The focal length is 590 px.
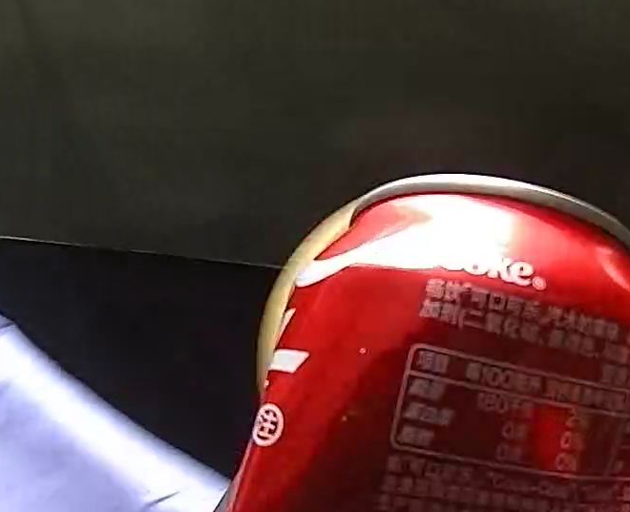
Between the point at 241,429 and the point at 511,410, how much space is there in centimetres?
86.5

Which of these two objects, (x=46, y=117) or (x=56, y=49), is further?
(x=46, y=117)

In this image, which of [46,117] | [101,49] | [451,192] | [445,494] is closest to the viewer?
[445,494]

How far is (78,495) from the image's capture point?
20.9 centimetres

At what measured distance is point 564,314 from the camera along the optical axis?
0.076 m

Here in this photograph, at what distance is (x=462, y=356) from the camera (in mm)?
76

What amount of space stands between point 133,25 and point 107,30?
0.037m

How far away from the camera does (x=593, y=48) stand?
50.6cm

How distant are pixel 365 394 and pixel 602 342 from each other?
35 millimetres

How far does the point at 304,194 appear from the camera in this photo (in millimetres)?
813

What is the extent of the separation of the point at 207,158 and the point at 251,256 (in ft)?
0.793

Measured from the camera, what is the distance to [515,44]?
0.531 m

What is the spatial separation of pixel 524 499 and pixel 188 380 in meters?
0.910

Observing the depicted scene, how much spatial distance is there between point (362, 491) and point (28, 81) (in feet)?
2.576

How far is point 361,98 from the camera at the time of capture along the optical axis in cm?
63.9

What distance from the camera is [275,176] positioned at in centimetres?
78.8

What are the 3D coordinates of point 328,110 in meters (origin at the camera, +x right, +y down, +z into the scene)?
(0.012, -0.167, 0.665)

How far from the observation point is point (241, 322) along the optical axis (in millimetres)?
980

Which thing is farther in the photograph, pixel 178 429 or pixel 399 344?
pixel 178 429

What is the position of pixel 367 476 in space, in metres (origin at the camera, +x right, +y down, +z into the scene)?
(0.006, 0.029, 0.074)

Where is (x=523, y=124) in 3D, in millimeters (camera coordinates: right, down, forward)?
(227, -152, 619)

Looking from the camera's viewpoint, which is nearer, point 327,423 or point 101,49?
point 327,423

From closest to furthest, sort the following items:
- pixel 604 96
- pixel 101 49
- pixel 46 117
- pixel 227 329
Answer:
pixel 604 96
pixel 101 49
pixel 46 117
pixel 227 329
